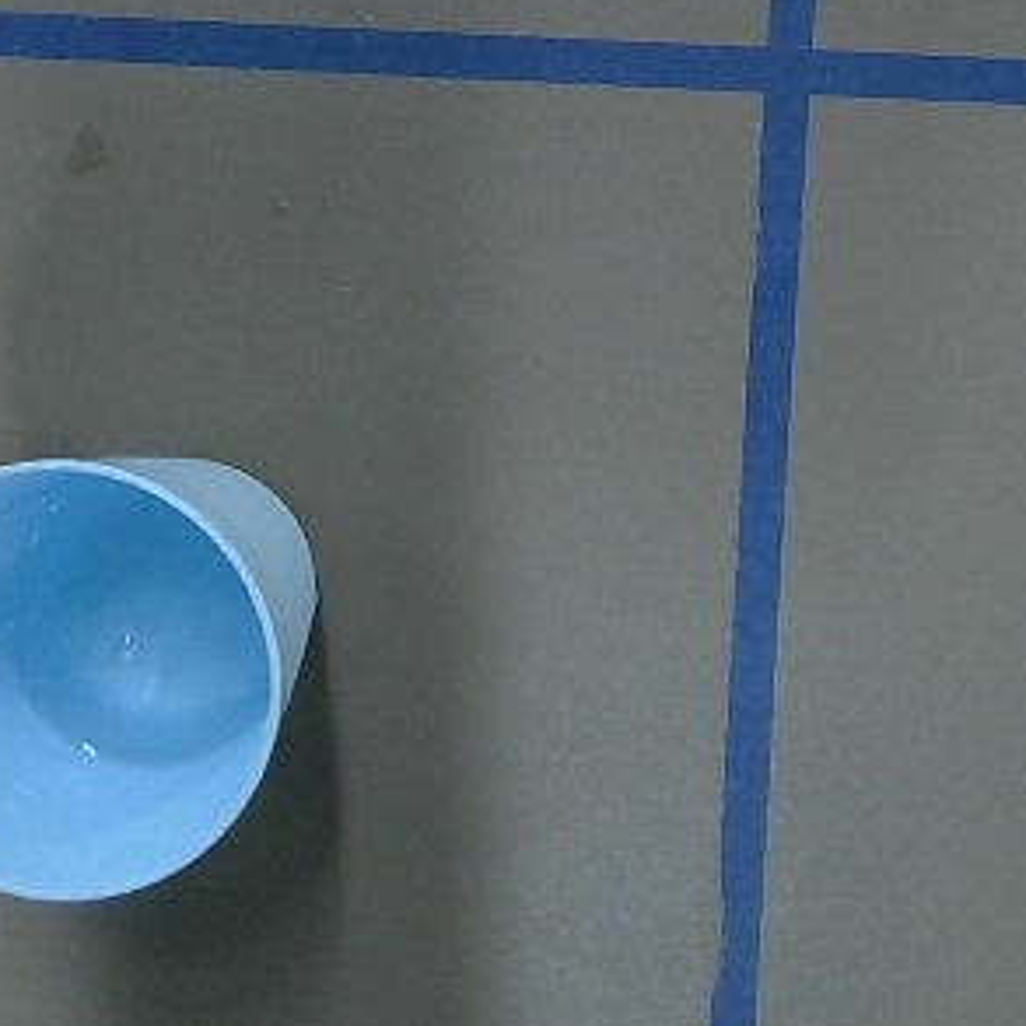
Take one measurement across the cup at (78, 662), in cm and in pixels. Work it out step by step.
Actual span: about 8.9 cm
Edges: (78, 460), (78, 898)
Span in pixels = 898 - 460 = 438 px
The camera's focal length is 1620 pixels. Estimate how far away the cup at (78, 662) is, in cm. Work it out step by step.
Depth = focal length * actual span / span in pixels = 1620 * 8.9 / 438 = 32.9 cm
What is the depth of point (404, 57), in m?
0.358
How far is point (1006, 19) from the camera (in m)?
0.353
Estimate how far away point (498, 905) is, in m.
0.362
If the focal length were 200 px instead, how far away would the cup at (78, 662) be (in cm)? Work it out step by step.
Depth = focal length * actual span / span in pixels = 200 * 8.9 / 438 = 4.1 cm
